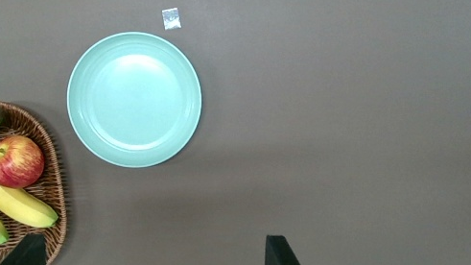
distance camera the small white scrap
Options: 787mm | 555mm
555mm
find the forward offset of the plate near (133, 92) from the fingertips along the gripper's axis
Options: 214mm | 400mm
400mm
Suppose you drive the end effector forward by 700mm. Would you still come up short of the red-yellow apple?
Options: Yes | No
No
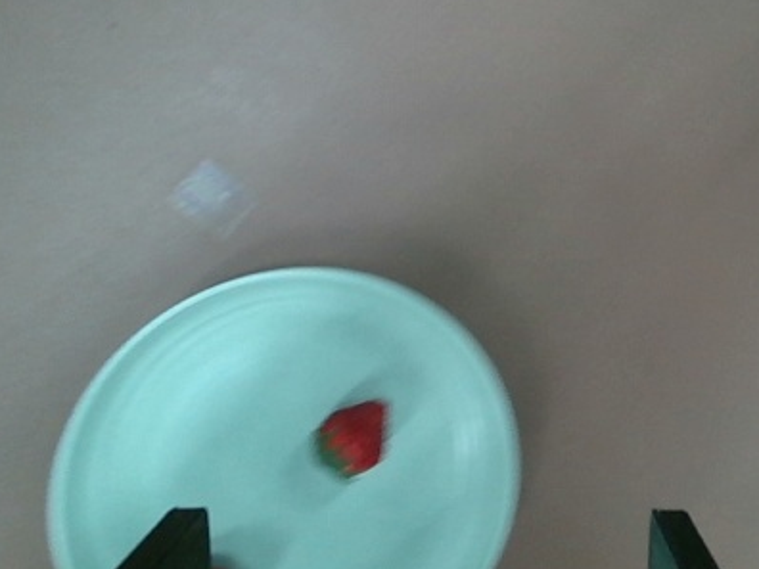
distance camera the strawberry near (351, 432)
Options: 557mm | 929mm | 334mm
334mm
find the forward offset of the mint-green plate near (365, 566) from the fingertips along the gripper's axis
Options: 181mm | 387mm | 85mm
181mm
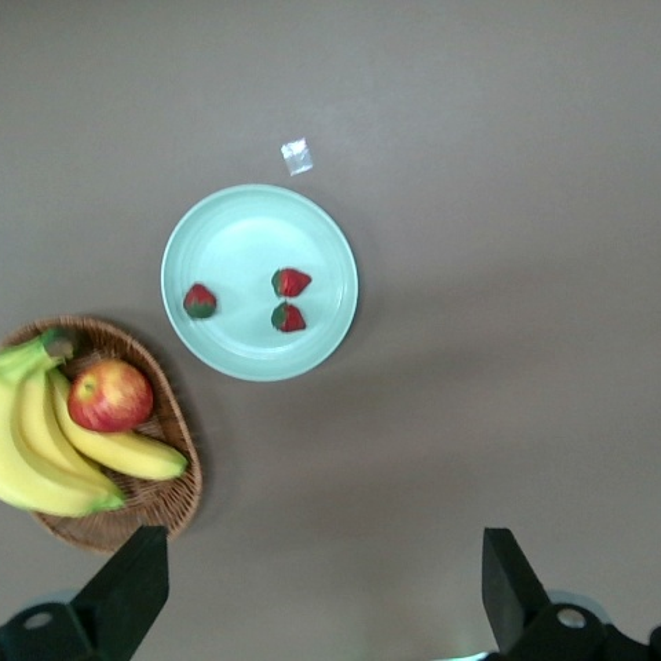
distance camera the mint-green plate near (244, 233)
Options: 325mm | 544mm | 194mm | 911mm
544mm
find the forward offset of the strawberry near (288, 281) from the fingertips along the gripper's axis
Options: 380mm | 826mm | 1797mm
380mm
